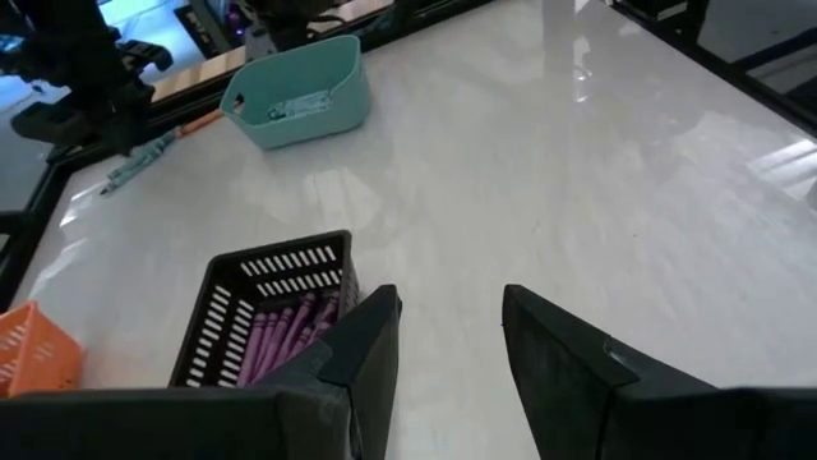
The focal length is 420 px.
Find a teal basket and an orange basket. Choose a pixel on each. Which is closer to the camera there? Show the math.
Teal basket: pixel (301, 88), depth ≈ 51.7 cm
Orange basket: pixel (41, 353), depth ≈ 31.5 cm
Comparison: 31.5 < 51.7
Closer to the camera: orange basket
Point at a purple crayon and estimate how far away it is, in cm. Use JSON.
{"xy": [259, 321], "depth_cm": 31.8}
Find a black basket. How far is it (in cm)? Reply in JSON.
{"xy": [273, 272], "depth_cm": 32.0}
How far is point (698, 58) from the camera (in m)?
0.39
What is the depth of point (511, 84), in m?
0.45
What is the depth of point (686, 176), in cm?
31.2
